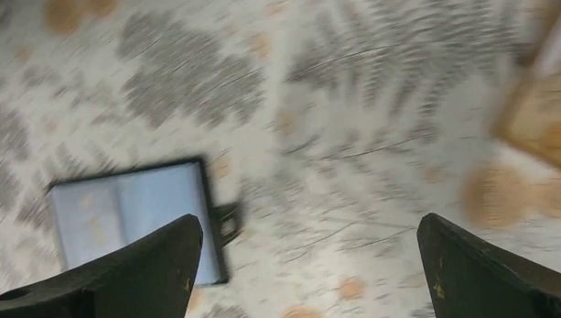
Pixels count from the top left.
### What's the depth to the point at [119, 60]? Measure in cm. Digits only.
33.1

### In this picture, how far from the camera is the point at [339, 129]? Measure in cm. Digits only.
28.0

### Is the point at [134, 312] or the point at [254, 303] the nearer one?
point at [134, 312]

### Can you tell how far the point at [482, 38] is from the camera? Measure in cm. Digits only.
24.6

